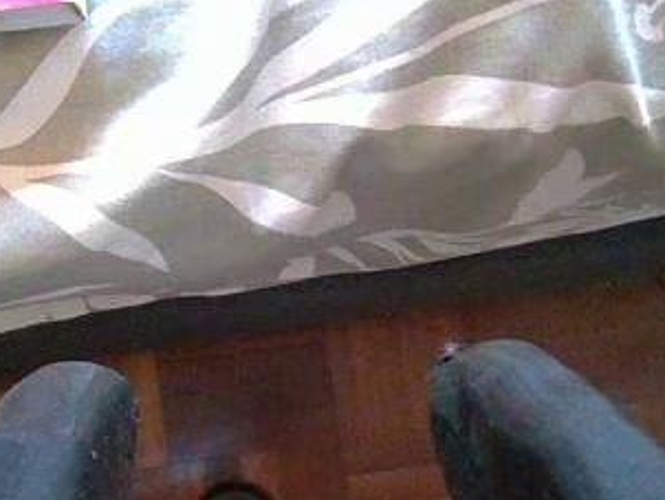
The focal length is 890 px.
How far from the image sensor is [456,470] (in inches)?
3.95

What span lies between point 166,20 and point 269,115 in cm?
4.0

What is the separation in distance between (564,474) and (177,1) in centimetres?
21.6

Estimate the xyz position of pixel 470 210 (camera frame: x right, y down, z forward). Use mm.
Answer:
(46, -13, 311)

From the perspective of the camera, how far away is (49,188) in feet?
0.836

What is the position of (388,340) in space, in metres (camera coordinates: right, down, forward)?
(0.042, 0.072, 0.694)

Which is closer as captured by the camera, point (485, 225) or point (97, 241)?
point (97, 241)

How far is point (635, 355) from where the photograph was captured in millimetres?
715

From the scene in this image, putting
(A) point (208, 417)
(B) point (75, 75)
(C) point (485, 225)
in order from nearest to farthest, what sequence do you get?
(B) point (75, 75)
(C) point (485, 225)
(A) point (208, 417)

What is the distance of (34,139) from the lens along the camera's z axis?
25.7 cm

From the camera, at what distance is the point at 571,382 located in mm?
87

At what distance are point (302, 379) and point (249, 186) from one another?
43.8cm

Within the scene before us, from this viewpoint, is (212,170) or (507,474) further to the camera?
(212,170)

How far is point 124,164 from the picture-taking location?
254 mm

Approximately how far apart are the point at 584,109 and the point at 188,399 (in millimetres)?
470

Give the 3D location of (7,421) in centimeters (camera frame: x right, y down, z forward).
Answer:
(-3.0, 1.6, 7.6)

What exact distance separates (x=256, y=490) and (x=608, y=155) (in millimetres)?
459

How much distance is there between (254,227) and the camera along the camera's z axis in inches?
10.85

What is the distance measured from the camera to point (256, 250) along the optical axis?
0.940 ft

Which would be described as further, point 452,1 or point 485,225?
point 485,225

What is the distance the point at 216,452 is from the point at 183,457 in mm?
26

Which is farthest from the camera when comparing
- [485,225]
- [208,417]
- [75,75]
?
[208,417]

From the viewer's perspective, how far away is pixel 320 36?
26.1 centimetres
